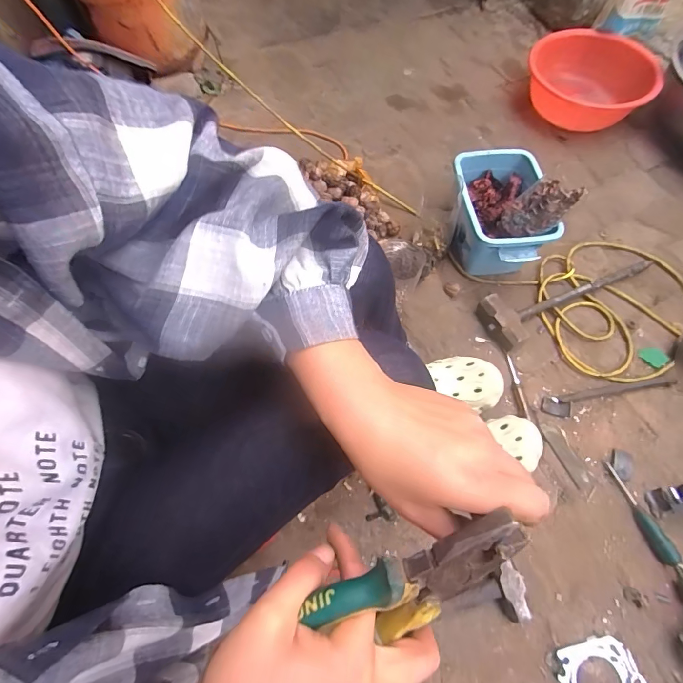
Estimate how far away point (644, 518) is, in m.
0.683
